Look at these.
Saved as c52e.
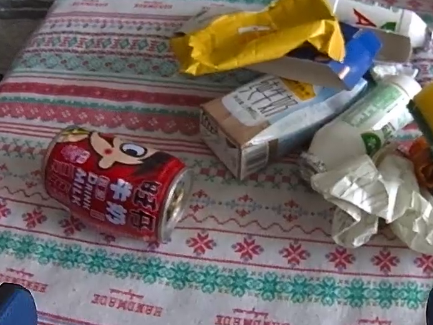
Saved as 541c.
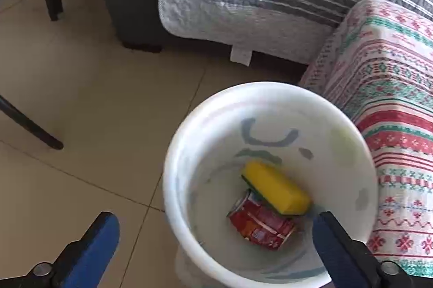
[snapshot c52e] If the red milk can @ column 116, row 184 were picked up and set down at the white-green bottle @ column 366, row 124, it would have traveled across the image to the right.
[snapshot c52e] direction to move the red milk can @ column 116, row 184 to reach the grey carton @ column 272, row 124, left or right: right
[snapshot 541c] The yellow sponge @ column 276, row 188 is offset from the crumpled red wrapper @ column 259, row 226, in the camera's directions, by 0.019 m right, 0.054 m up and 0.010 m back.
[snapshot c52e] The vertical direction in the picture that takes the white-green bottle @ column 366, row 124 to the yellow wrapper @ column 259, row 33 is up.
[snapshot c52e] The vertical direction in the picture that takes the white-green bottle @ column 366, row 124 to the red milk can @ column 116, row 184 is down.
